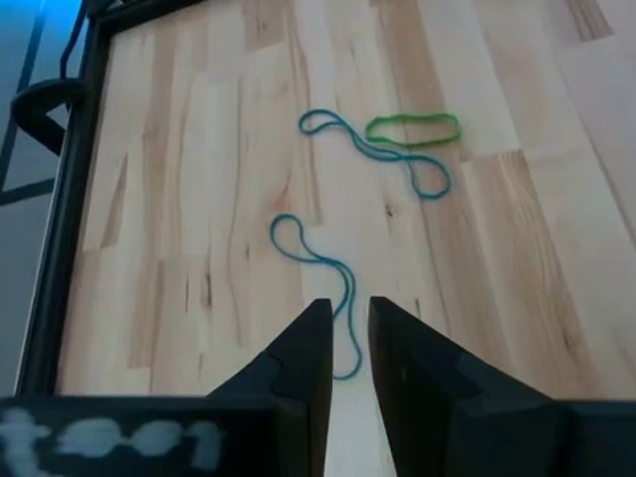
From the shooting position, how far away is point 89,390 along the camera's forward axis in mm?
344

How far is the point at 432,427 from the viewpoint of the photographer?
2.59 inches

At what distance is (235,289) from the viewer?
0.340m

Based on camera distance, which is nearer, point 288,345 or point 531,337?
point 288,345

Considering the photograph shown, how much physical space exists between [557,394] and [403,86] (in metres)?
0.259

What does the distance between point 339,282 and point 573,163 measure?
183mm

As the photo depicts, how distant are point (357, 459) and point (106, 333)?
23.3cm

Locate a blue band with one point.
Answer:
[327, 261]

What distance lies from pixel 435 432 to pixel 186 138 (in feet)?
1.340

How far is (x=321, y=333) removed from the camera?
8.3cm

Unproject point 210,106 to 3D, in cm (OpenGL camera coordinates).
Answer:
(-10.8, 13.2, -43.0)

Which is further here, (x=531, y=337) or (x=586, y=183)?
(x=586, y=183)

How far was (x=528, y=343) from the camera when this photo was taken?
0.864ft

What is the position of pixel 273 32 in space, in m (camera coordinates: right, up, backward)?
(-0.046, 0.213, -0.445)

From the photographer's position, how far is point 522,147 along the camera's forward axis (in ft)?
1.029

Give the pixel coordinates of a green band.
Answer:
(415, 129)

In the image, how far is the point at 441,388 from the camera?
0.062 meters

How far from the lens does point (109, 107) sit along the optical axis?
47.9 centimetres
